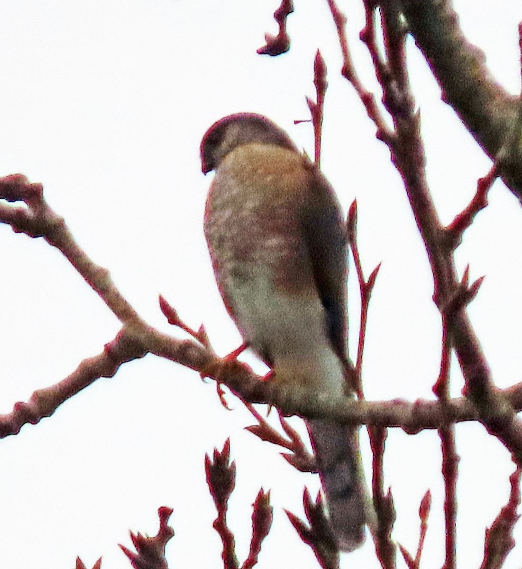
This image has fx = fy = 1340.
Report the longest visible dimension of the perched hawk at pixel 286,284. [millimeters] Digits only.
327
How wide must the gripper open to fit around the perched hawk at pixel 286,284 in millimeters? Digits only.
91
